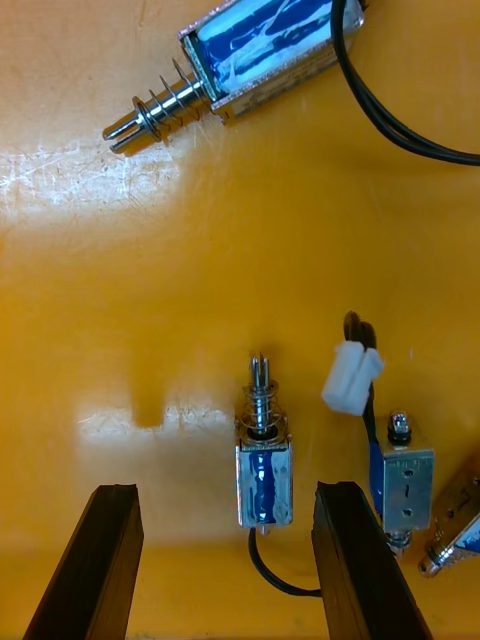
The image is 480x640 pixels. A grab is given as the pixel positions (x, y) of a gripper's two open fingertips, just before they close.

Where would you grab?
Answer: [[198, 430], [328, 427]]

